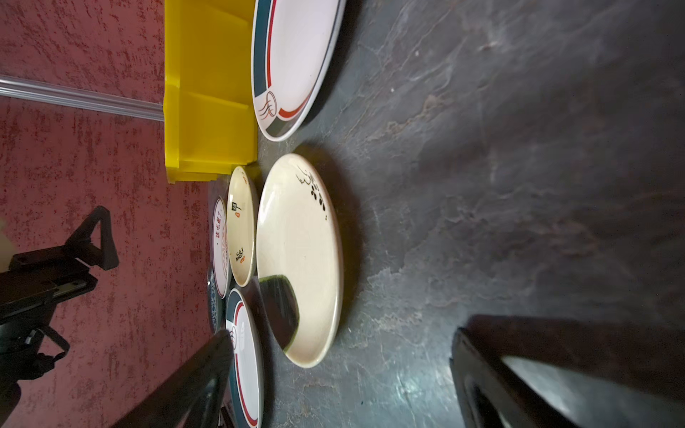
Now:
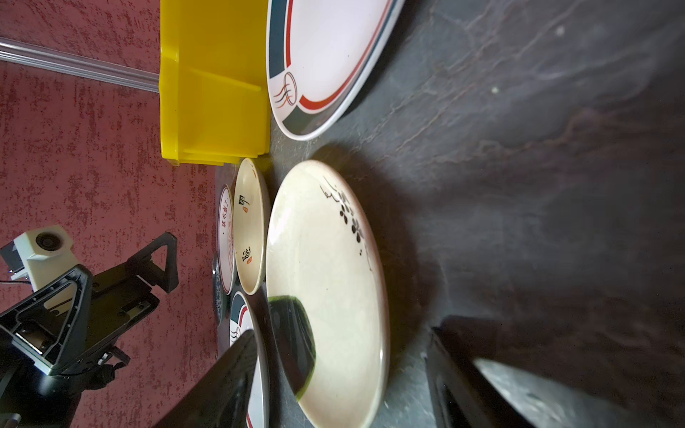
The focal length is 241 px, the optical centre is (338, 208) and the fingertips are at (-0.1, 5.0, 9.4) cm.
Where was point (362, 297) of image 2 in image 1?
[328, 252]
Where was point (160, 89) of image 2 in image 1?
[164, 109]
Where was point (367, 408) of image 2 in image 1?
[328, 332]
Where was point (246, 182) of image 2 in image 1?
[237, 188]
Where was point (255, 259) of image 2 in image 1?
[247, 256]
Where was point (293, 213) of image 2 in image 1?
[277, 201]
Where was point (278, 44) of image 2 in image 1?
[260, 68]
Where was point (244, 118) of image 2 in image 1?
[234, 131]
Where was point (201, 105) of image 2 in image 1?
[199, 122]
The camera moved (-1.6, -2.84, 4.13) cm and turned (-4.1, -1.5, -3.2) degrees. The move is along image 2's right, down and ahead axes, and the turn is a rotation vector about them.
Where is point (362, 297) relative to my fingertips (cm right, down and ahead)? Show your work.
Match in image 1: (328, 252)
Lens distortion: small
Corrected for the turn = (328, 252) rotated by (4.1, 1.5, 3.2) degrees = (332, 234)
Parallax in y = 234 - 297 = -63 px
Pixels from centre = 234 - 208 = 26 px
Depth = (focal length · move down - pixels from centre · move ahead) / parallax = (241 · (-2.84) - 26 · 4.13) / (-63) = (-684.44 - 107.38) / (-63) = -791.82 / (-63) = 12.6 cm
Right of the camera ≈ 1.3 cm
Down from the camera ≈ 4.4 cm
From the fingertips = (right, down, depth) - fingertips = (1.3, 4.4, 12.6) - (-0.1, 5.0, 9.4) = (1.4, -0.6, 3.2) cm
Between the fingers? no
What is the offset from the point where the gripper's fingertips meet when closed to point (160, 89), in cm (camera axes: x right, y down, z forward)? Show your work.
Match in image 1: (164, 109)
Lens distortion: small
Corrected for the turn = (164, 109) rotated by (4.1, 1.5, 3.2) degrees = (174, 81)
Parallax in x = 174 - 160 = 14 px
Pixels from centre = 174 - 338 = -164 px
Depth = (focal length · move right - pixels from centre · move ahead) / parallax = (241 · (-1.6) - (-164) · 4.13) / 14 = (-385.6 - (-677.32)) / 14 = 291.72 / 14 = 20.8 cm
Right of the camera ≈ -15.4 cm
Down from the camera ≈ -9.6 cm
From the fingertips = (right, down, depth) - fingertips = (-15.4, -9.6, 20.8) - (-0.1, 5.0, 9.4) = (-15.3, -14.6, 11.4) cm
Between the fingers? no
